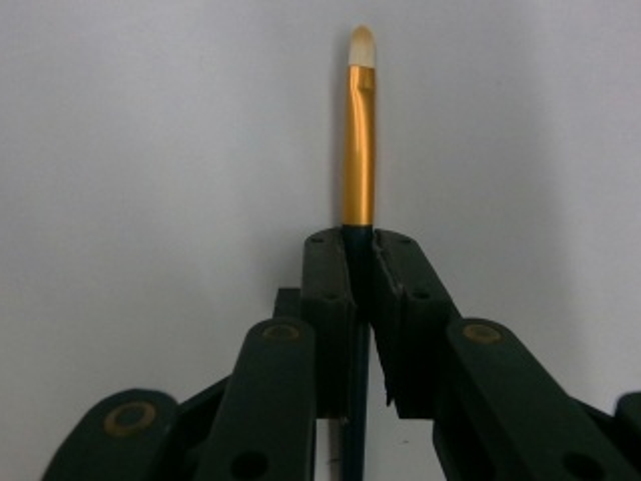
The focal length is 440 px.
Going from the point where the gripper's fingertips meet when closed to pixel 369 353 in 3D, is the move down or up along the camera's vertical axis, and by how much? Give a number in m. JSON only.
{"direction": "down", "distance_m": 0.018}

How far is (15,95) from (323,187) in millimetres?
70

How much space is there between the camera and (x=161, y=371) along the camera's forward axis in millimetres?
109

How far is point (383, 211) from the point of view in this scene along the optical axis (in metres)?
0.105

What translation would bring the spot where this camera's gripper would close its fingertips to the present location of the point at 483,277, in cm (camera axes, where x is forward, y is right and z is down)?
(0.3, 3.5, 0.1)

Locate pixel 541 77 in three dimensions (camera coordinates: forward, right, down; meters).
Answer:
(0.106, 0.054, -0.040)

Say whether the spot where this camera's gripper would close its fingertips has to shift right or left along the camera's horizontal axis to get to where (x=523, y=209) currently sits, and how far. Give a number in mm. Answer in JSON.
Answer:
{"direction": "right", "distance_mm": 44}

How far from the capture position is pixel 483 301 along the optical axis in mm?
116

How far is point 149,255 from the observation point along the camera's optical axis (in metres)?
0.102

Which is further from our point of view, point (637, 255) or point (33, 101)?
point (637, 255)

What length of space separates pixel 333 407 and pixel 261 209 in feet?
0.163

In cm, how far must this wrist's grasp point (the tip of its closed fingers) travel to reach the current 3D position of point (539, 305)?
5.3

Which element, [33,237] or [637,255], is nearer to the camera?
[33,237]

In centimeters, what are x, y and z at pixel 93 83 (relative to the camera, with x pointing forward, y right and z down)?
(9.4, -4.9, -3.4)

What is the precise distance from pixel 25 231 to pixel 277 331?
0.069 meters

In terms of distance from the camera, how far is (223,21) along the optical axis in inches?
3.72

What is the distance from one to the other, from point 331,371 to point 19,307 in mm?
78

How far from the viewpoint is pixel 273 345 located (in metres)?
0.065

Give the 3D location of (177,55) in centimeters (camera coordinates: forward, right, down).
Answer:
(9.5, -3.1, -4.1)

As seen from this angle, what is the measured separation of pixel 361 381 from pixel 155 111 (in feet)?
0.250

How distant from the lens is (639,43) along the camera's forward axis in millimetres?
108

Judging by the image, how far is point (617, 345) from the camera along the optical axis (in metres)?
0.125

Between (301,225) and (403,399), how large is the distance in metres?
0.047

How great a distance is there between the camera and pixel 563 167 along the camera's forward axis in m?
0.112
